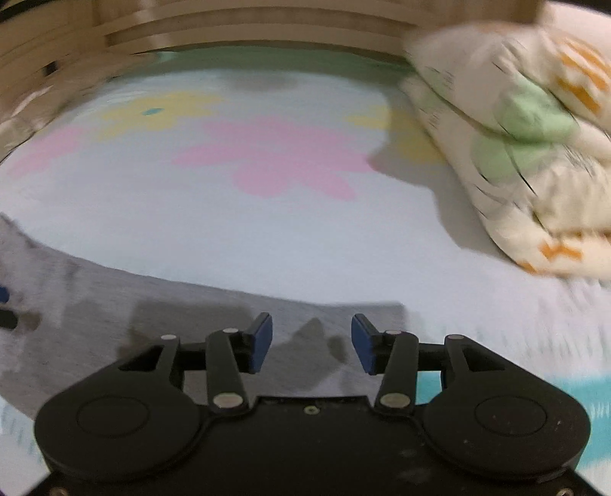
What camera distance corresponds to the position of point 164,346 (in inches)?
3.24

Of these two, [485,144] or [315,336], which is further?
[485,144]

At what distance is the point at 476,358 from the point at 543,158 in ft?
0.86

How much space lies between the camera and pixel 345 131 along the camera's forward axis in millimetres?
454

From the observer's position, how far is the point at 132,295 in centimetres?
21.6

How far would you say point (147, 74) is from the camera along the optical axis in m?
0.75

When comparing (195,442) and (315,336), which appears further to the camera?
(315,336)

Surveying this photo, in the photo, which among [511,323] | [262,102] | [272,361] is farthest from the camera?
[262,102]

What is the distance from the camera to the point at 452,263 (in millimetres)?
278

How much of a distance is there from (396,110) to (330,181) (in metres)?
0.34

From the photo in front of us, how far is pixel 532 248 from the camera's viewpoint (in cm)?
26.0

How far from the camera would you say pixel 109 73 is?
75.7 centimetres

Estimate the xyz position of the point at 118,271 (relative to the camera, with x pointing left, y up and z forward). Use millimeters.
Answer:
(191, -18, 231)

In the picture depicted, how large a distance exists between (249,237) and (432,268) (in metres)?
0.19

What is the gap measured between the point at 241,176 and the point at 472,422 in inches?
14.17

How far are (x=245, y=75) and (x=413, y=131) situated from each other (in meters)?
0.51

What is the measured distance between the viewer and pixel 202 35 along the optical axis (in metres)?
0.86

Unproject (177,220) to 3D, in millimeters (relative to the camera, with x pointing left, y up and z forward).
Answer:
(154, 37, 295)

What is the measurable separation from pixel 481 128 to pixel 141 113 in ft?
2.21

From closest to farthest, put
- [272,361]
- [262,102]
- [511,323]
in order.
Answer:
[272,361] → [511,323] → [262,102]

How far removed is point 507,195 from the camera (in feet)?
0.79

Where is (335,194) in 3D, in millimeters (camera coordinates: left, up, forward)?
(-26, 71, 337)

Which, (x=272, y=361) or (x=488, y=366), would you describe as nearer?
(x=488, y=366)
